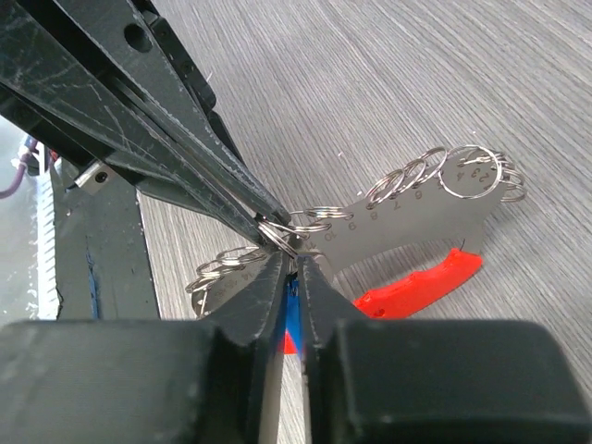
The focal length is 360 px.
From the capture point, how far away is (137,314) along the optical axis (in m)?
0.28

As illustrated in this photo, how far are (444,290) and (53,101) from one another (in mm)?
183

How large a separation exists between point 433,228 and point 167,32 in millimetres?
142

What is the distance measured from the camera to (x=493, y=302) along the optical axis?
0.18 m

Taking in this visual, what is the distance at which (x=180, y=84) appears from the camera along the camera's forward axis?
12.5 cm

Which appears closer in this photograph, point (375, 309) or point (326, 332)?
point (326, 332)

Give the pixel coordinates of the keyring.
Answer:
[398, 184]

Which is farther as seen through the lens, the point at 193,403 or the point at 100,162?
the point at 100,162

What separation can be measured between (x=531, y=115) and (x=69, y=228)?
0.38 meters

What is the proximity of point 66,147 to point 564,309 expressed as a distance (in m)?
0.24

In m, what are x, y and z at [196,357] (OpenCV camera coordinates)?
(-0.010, 0.014, 0.036)

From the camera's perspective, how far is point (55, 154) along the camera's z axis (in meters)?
0.39

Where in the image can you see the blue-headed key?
[291,314]

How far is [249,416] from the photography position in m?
0.06

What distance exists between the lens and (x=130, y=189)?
13.01 inches

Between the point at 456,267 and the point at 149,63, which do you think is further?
the point at 456,267

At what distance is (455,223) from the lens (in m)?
0.16

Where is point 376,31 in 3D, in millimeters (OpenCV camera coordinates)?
(61, -146, 277)

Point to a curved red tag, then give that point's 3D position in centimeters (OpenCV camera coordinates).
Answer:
(415, 288), at (5.9, 3.3, 17.9)

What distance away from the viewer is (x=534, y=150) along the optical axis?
201 mm
